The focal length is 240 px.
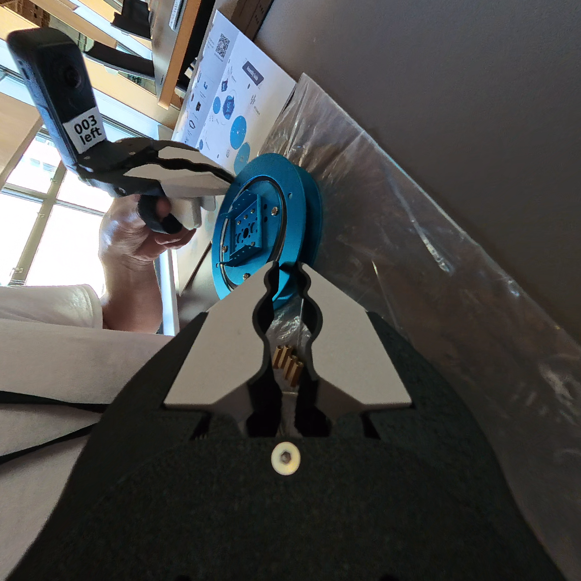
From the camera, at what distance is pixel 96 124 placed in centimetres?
23.9

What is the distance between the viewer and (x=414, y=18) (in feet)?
0.411

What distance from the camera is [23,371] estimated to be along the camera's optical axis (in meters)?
0.252

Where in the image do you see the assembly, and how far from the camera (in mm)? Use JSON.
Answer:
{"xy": [245, 233], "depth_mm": 189}

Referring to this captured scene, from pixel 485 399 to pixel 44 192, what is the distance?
10.935 ft

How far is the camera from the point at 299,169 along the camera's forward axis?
164 millimetres

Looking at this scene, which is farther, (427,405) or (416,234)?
(416,234)

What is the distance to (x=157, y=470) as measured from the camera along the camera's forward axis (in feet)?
0.157

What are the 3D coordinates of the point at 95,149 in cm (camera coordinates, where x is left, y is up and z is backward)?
(19.5, 14.1, -24.4)

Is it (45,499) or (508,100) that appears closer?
(508,100)

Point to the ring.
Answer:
(282, 175)

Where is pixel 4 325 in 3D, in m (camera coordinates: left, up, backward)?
(0.328, -0.040, -0.280)

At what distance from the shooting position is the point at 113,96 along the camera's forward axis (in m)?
3.554

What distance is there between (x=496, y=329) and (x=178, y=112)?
203.14 inches

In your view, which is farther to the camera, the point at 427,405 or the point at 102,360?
the point at 102,360

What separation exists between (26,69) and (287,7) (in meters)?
0.226

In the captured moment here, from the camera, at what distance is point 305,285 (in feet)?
0.381

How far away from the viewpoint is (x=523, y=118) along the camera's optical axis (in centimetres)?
8.6

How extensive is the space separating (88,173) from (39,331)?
207 millimetres
